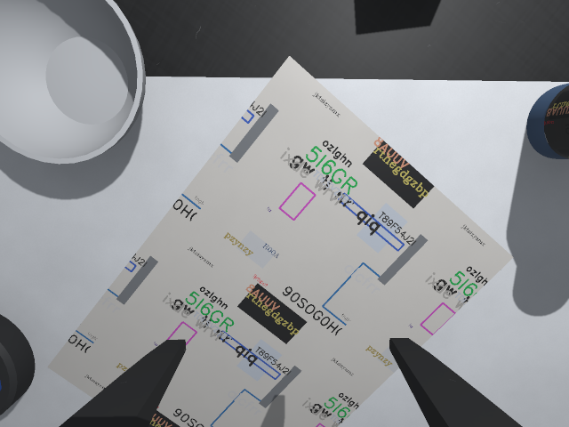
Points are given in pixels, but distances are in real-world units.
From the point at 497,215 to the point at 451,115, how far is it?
0.078m

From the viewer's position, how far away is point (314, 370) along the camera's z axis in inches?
9.84

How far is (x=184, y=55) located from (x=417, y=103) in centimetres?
15.5

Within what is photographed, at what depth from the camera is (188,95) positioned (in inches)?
8.36

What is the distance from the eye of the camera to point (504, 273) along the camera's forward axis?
0.762 feet

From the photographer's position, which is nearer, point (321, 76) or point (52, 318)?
point (321, 76)

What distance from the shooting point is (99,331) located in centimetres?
24.7

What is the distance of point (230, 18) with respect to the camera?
20.3cm

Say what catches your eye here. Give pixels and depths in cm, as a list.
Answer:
- bowl [68,78]: 20.8 cm

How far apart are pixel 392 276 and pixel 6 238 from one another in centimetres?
28.3

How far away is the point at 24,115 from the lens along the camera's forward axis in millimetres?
199

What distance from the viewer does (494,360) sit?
24.6cm

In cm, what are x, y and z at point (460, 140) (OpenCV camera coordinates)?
(11.8, -4.9, 21.5)

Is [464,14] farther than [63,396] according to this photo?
No

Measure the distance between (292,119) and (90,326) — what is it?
218 mm

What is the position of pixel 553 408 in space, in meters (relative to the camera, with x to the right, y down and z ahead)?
(0.212, 0.154, 0.253)

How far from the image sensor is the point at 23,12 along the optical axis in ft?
0.609

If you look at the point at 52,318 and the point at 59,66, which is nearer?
the point at 59,66
